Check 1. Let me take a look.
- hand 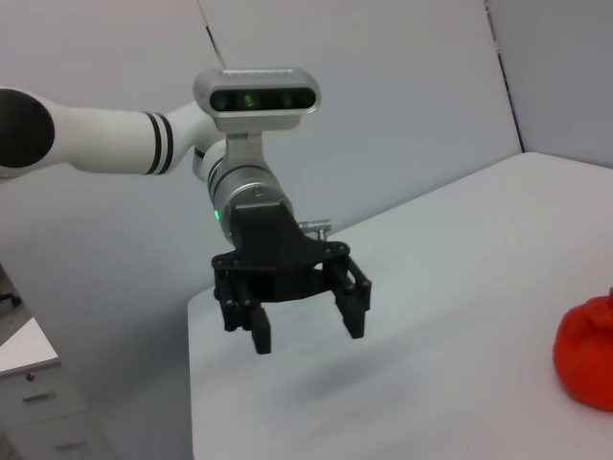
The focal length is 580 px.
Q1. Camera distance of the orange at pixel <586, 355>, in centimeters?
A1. 40.7 cm

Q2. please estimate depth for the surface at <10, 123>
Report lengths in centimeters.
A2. 45.1 cm

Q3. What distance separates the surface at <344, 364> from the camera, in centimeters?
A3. 57.2 cm

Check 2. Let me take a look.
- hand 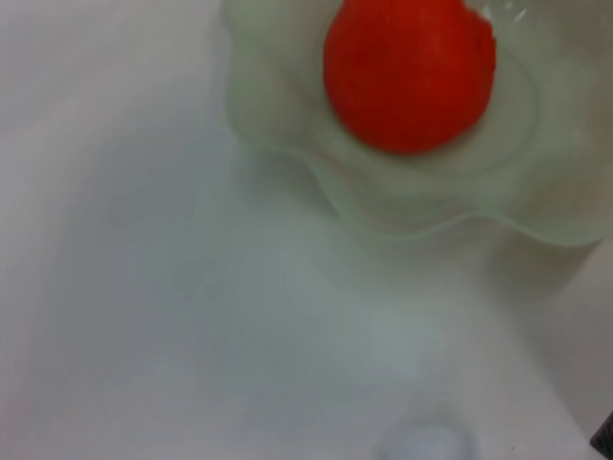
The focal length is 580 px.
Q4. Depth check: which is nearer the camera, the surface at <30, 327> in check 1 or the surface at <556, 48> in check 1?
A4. the surface at <556, 48> in check 1

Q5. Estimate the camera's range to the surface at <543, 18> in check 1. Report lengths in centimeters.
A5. 77.1 cm

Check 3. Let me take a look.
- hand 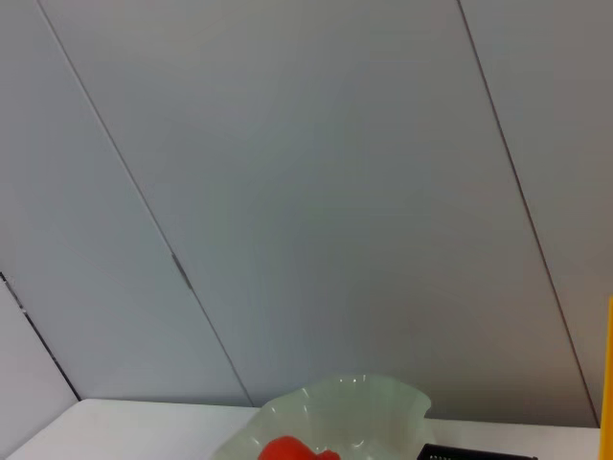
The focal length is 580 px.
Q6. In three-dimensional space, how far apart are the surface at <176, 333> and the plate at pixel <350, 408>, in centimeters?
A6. 27.8 cm

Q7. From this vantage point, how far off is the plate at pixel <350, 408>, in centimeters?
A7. 56.3 cm

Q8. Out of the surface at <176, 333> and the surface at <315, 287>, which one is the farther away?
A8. the surface at <176, 333>

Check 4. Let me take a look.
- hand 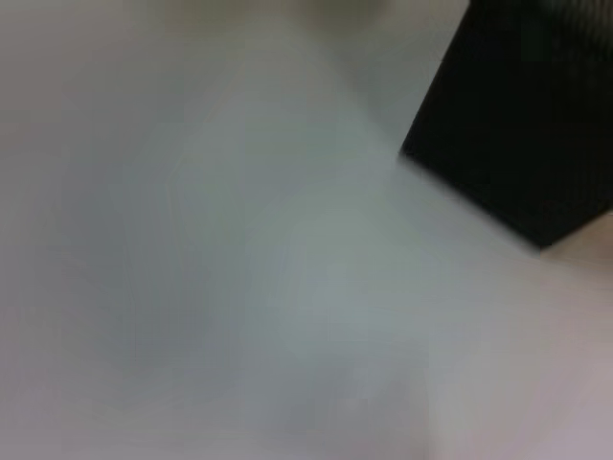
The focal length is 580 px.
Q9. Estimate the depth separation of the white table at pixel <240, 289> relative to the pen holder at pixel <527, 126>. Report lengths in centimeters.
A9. 6.2 cm

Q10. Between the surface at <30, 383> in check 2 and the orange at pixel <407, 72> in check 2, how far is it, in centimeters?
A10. 20.9 cm

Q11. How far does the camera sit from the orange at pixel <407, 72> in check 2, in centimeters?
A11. 24.5 cm

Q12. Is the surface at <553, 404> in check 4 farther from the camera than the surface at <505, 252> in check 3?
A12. no

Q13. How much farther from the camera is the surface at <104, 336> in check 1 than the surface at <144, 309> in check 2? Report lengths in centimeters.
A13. 62.1 cm

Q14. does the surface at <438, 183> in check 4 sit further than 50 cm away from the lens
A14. no

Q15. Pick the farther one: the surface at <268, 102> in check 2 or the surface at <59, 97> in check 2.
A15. the surface at <59, 97> in check 2

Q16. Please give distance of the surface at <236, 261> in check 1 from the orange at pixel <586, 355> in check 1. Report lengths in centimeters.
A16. 25.2 cm

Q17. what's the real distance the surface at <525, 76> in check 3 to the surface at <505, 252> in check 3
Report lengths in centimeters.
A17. 14.1 cm

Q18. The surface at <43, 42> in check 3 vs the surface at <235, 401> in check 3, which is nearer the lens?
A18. the surface at <43, 42> in check 3

